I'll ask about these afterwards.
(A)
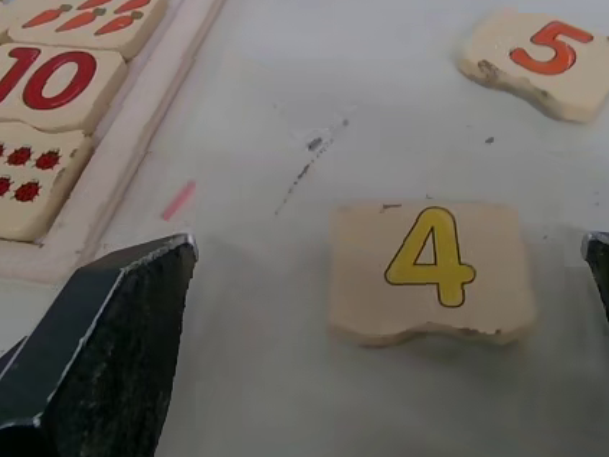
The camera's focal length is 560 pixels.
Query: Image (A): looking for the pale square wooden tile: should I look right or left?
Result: right
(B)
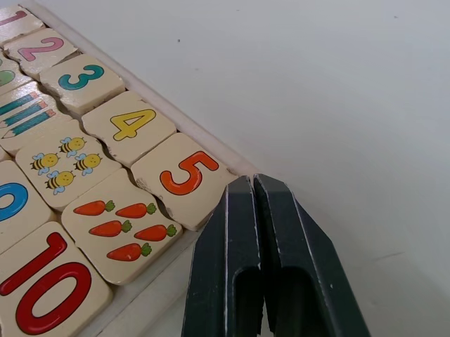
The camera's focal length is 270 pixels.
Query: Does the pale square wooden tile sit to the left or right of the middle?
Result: left
